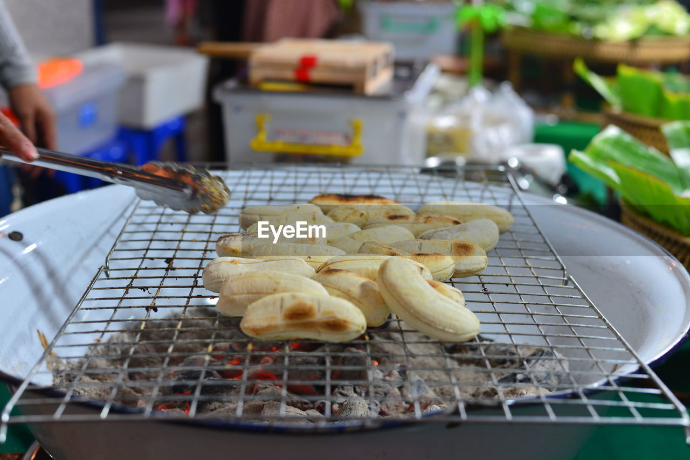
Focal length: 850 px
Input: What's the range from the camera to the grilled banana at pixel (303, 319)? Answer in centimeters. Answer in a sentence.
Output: The grilled banana at pixel (303, 319) sits 77.2 cm from the camera.
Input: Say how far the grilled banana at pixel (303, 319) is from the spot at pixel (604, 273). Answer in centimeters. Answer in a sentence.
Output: The distance from the grilled banana at pixel (303, 319) to the spot at pixel (604, 273) is 36.4 cm.
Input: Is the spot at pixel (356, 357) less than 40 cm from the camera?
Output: no
